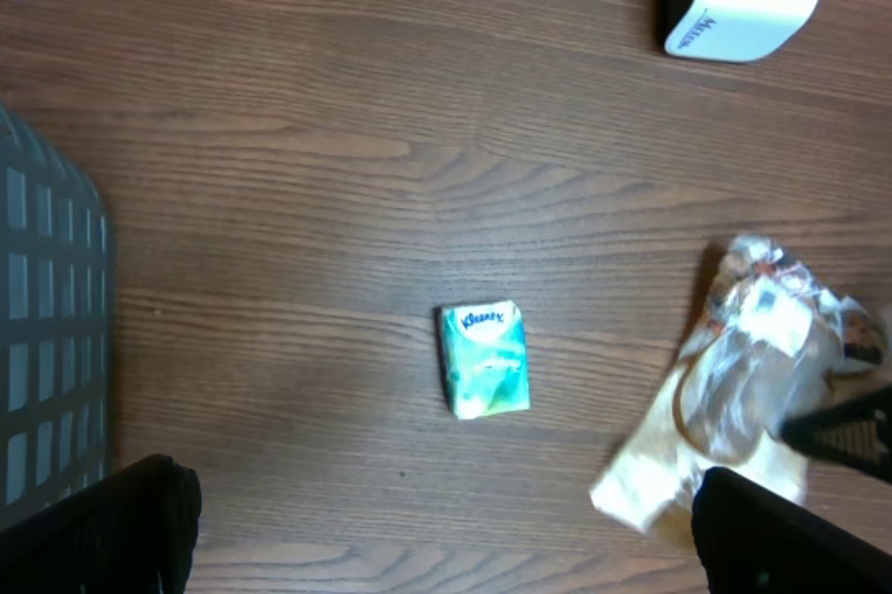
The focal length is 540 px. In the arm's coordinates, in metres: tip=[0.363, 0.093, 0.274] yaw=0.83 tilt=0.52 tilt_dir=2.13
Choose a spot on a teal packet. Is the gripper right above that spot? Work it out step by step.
Teal packet: pixel (483, 329)
Where the gripper would land: (376, 364)
Offset right in the picture ≈ 0.069 m
Offset up in the picture ≈ 0.025 m
Picture right, in the arm's axes = (cos(yaw), sin(yaw)) = (cos(0.83), sin(0.83)) = (0.675, 0.738)
Picture up, in the arm's axes = (-sin(yaw), cos(yaw)) = (-0.738, 0.675)
Move = offset right × picture right + offset up × picture up = 0.069 × (0.675, 0.738) + 0.025 × (-0.738, 0.675) = (0.028, 0.068) m
Target = tip + move = (0.363, 0.093) + (0.028, 0.068) = (0.391, 0.161) m
Distance to move = √(0.028² + 0.068²) = 0.074 m
Lined up (within 0.02 m)? 0.074 ≥ 0.02, so no
